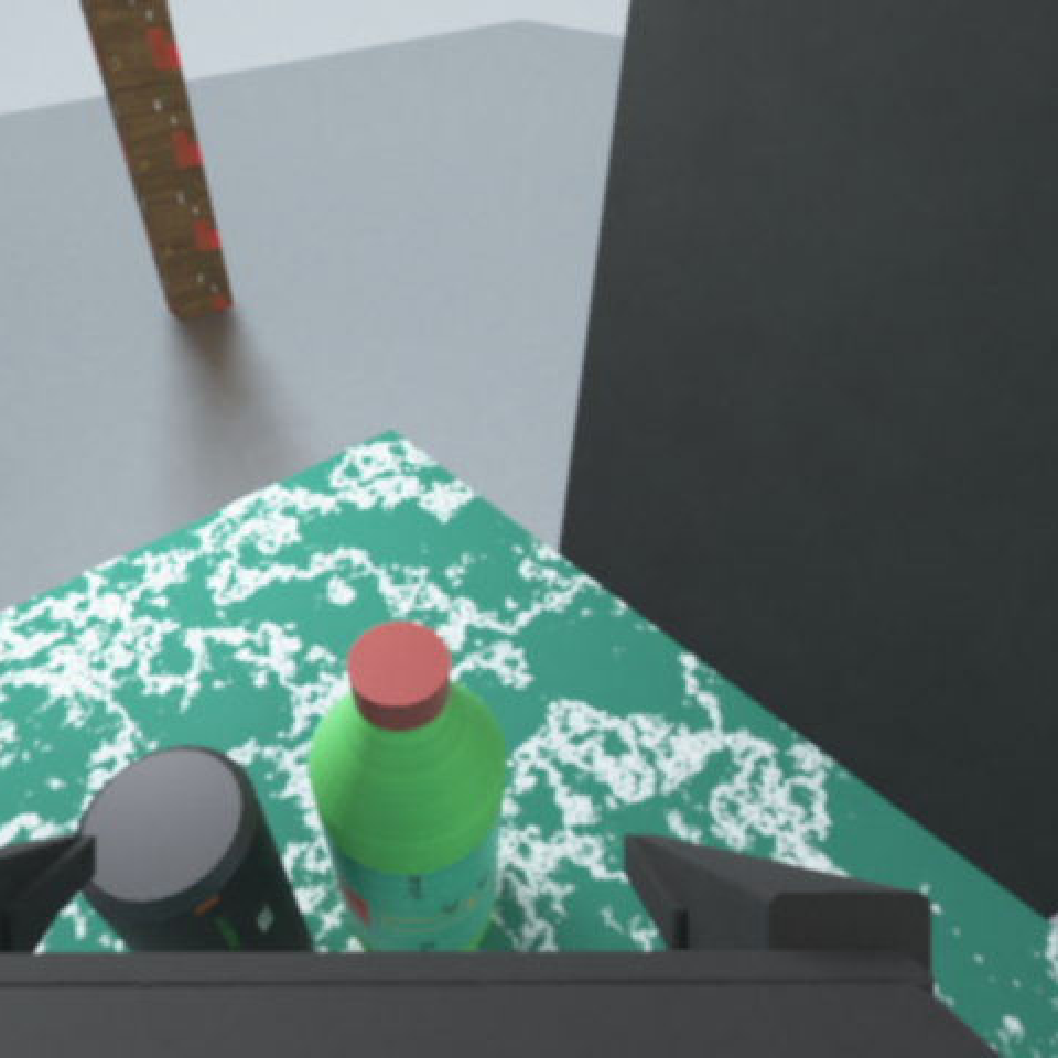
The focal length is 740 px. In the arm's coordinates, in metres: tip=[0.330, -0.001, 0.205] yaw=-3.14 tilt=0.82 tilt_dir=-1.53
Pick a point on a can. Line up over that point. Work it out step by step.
Can: pixel (190, 858)
Going straight down, the gripper lands: below the picture
Offset right in the picture ~ -0.057 m
Offset up in the picture ~ 0.032 m
Picture right, in the arm's axes = (cos(yaw), sin(yaw)) = (cos(-3.14), sin(-3.14)) = (-1.000, -0.002)
Picture up, in the arm's axes = (-sin(yaw), cos(yaw)) = (0.002, -1.000)
Move = offset right * picture right + offset up * picture up = -0.057 * (-1.000, -0.002) + 0.032 * (0.002, -1.000) = (0.057, -0.032) m
Goal = tip + move = (0.330, -0.001) + (0.057, -0.032) = (0.387, -0.033) m
Length of the move = sqrt(0.057**2 + (-0.032)**2) = 0.065 m
Already lined up (within 0.02 m)? 0.065 >= 0.02, so no
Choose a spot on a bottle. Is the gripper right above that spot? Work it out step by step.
Bottle: pixel (411, 796)
Going straight down, the gripper lands: below the picture
Offset right in the picture ~ 0.004 m
Offset up in the picture ~ 0.051 m
Picture right, in the arm's axes = (cos(yaw), sin(yaw)) = (cos(-3.14), sin(-3.14)) = (-1.000, -0.002)
Picture up, in the arm's axes = (-sin(yaw), cos(yaw)) = (0.002, -1.000)
Move = offset right * picture right + offset up * picture up = 0.004 * (-1.000, -0.002) + 0.051 * (0.002, -1.000) = (-0.004, -0.051) m
Goal = tip + move = (0.330, -0.001) + (-0.004, -0.051) = (0.326, -0.052) m
Length of the move = sqrt((-0.004)**2 + (-0.051)**2) = 0.051 m
Lined up (within 0.02 m)? 0.051 >= 0.02, so no
